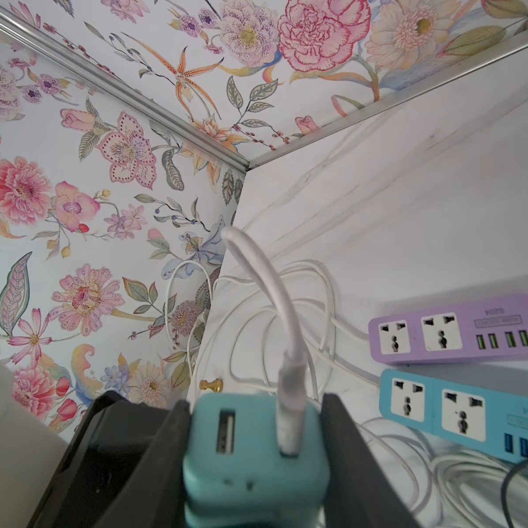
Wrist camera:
<question>Put a dot at the midpoint of the purple power strip @ column 463, row 330 and the teal USB charger @ column 253, row 462: is the teal USB charger @ column 253, row 462 to the dot's right or left?</question>
<answer>Left</answer>
<question>In a left-to-right scan of the image, is the purple power strip @ column 463, row 330 met before or after the midpoint?</question>
<answer>After</answer>
<question>If the blue power strip @ column 485, row 425 were moved to exactly where the teal USB charger @ column 253, row 462 is, would it look bigger in the photo?</question>
<answer>Yes</answer>
<question>In a left-right flipped copy of this picture, which side would the blue power strip @ column 485, row 425 be on relative to the teal USB charger @ column 253, row 462, left or right?</question>
<answer>Left</answer>
<question>If the camera may only move in a straight line, which of the blue power strip @ column 485, row 425 or the teal USB charger @ column 253, row 462 is the shorter trip to bump?</question>
<answer>The teal USB charger</answer>
